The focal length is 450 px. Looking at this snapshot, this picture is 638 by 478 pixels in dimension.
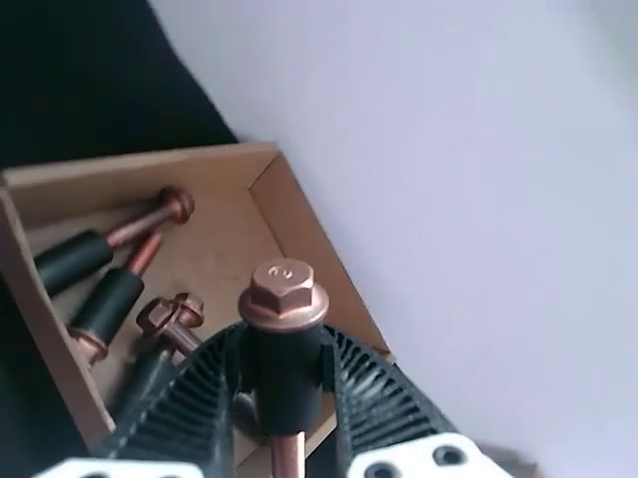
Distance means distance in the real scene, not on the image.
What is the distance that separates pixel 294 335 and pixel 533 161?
0.194 meters

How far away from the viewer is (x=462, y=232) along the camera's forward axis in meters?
0.279

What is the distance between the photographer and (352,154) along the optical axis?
0.294 m

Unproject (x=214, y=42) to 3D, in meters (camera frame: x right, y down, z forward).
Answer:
(-0.077, -0.132, 0.302)

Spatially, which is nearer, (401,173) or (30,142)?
(30,142)

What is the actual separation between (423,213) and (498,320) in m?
0.086

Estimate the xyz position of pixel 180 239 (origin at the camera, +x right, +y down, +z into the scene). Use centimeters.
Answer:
(-8.1, 0.0, 24.4)

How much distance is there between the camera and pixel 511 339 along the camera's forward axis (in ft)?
0.967

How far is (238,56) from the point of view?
302 mm

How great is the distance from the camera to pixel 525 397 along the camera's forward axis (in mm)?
310

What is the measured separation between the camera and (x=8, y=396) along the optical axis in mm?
167

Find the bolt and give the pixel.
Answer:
[284,291]

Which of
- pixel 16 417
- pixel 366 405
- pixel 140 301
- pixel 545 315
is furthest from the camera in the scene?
pixel 545 315

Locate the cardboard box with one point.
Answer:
(141, 169)

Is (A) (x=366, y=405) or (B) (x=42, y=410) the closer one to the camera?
(A) (x=366, y=405)

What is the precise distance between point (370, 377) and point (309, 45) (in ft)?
0.773

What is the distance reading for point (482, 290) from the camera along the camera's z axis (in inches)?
11.41

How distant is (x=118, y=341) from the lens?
0.660 feet

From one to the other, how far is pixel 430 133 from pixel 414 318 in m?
0.136
